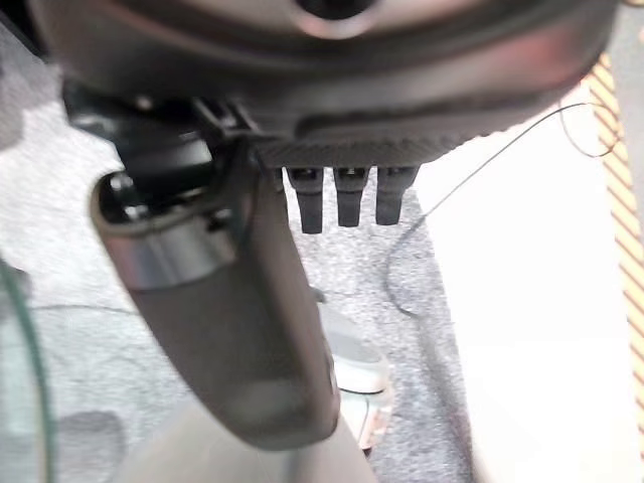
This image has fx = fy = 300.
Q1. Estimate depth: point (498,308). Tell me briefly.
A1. The camera is 59.2 cm from point (498,308).

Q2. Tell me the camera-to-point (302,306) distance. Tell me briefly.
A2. Roughly 7.6 cm from the viewpoint.

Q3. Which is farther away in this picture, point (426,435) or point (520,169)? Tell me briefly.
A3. It would be point (520,169).

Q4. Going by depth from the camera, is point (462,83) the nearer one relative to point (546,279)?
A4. Yes.

